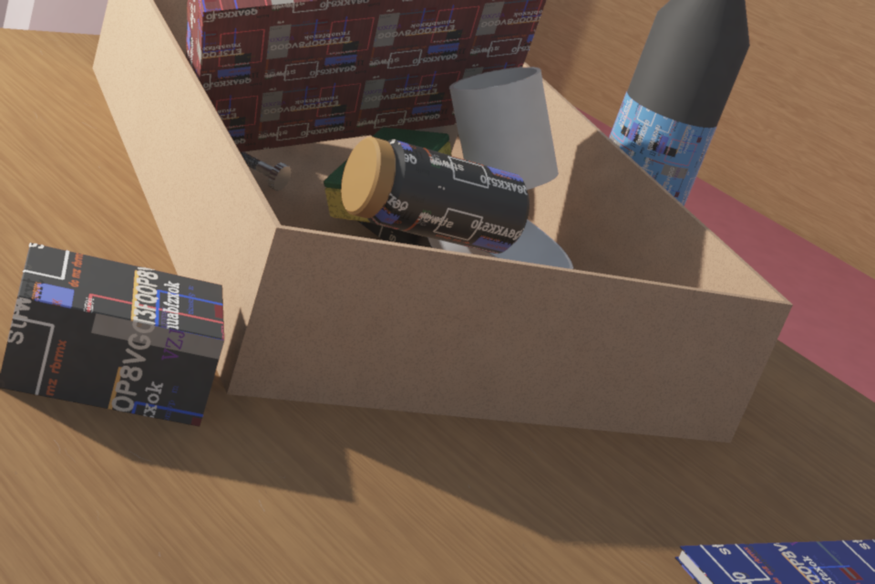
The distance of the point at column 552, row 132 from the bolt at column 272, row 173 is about twenty-nine centimetres.
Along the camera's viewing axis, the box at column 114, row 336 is eighty-seven centimetres out.
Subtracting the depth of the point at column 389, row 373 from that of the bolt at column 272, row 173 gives twenty-nine centimetres.
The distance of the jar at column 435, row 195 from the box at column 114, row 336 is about twenty-six centimetres.
